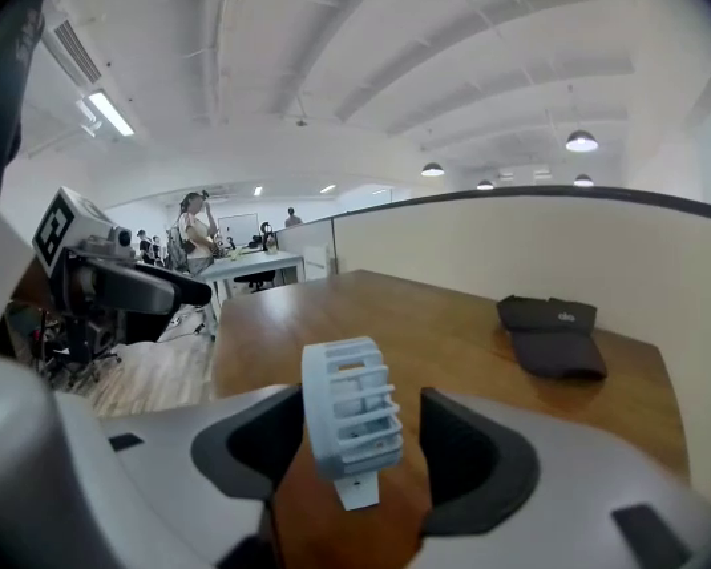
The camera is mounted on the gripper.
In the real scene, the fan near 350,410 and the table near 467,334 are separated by 1 ft, point to point.
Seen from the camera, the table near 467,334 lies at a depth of 1 ft.
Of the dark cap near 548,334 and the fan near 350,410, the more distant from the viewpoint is the dark cap.
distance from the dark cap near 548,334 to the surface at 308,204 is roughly 18 ft
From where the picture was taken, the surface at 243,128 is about 10 ft away.
